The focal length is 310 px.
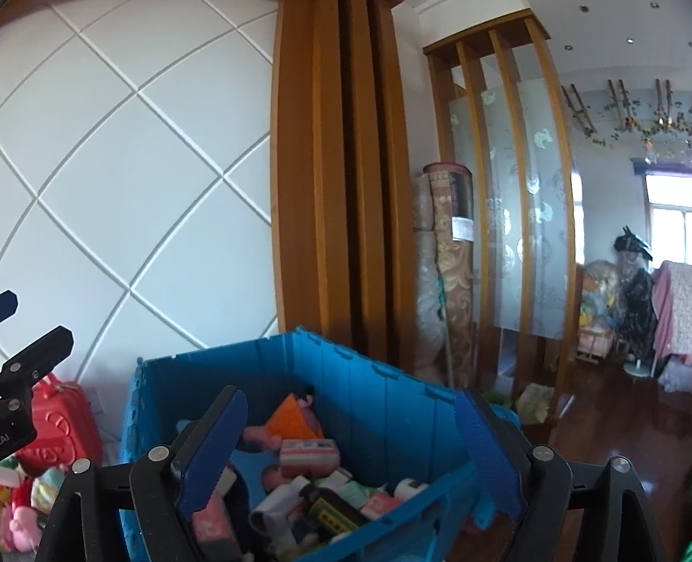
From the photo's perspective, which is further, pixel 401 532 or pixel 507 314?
pixel 507 314

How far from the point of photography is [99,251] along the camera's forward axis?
62.7cm

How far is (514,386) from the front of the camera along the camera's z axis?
1186 millimetres

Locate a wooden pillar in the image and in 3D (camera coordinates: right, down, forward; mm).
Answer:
[338,166], at (-24, -343, 871)

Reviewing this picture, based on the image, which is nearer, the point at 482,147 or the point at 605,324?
the point at 482,147

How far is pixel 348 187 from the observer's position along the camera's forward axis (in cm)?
93.6

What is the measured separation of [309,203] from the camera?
87.2cm

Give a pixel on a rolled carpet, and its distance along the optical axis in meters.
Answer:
(449,275), 1.185 meters

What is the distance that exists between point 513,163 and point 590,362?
2.856m

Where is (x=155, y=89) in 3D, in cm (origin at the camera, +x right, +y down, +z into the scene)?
(-57.5, -59.7, 65.5)

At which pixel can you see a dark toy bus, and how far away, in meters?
[335, 515], 0.297 meters

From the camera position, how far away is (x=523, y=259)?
114.9 cm

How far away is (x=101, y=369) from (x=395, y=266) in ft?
3.274

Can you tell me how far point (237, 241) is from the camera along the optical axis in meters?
0.871

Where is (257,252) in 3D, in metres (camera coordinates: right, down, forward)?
(-0.271, -0.089, 0.907)

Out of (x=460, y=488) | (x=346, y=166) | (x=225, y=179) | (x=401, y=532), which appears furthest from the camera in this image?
(x=346, y=166)

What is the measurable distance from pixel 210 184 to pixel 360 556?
0.911 metres

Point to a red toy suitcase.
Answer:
[64,426]

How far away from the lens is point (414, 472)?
0.397 m

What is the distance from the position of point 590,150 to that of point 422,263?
11.020 feet

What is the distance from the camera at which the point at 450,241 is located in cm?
117.8
